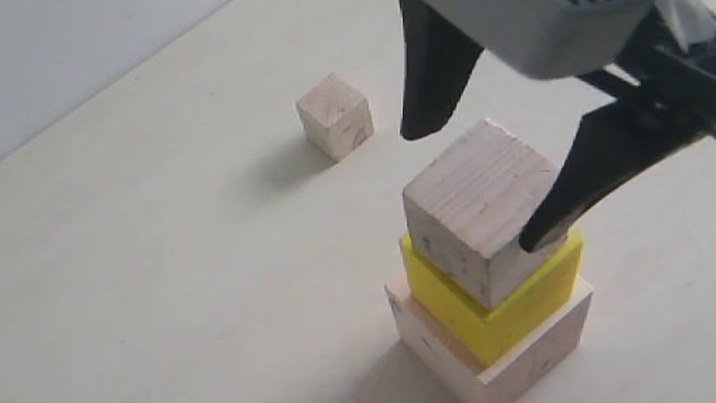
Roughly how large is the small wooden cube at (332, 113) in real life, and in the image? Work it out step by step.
Physical span ~ 5.4 cm
Endpoints: (313, 89), (359, 145)
Span in pixels = sqrt((359 - 313)**2 + (145 - 89)**2) = 72 px
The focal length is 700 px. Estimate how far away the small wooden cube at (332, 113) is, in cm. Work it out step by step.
Distance = focal length * physical span / span in pixels = 700 * 5.4 / 72 = 52.5 cm
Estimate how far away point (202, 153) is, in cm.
57.5
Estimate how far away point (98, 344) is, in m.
0.511
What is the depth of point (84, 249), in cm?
55.4
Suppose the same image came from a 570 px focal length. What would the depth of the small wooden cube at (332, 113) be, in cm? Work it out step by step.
Distance = focal length * physical span / span in pixels = 570 * 5.4 / 72 = 42.8 cm
